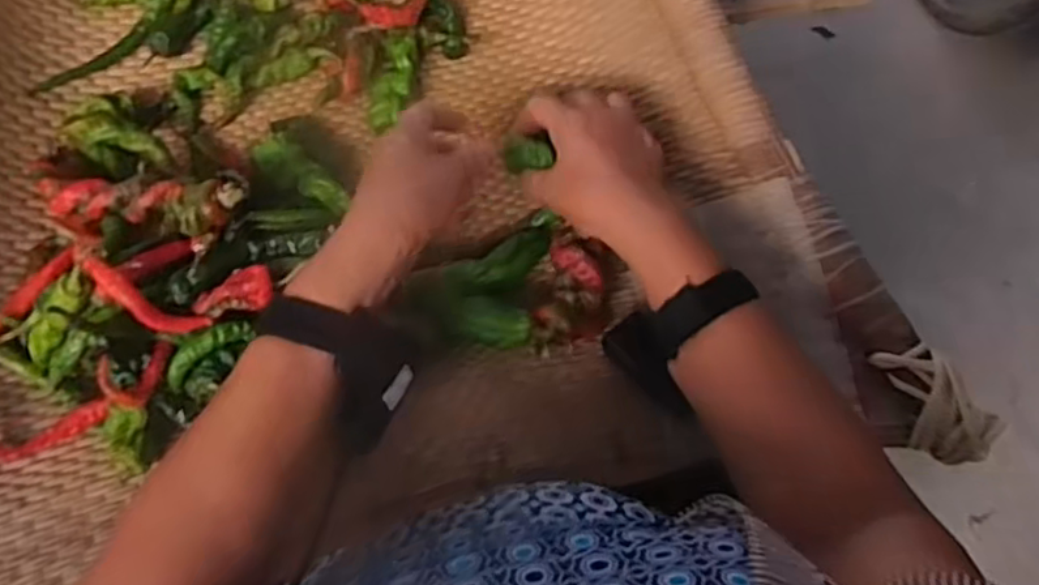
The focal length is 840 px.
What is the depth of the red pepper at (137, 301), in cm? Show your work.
Opposite edges: (80, 260), (204, 328)
Real size ≈ 8.3 cm
Size in pixels = √((204 − 80)² + (328 − 260)²) = 141 px
Depth = focal length × real size ÷ size in pixels = 840 × 8.3 ÷ 141 = 49.4 cm
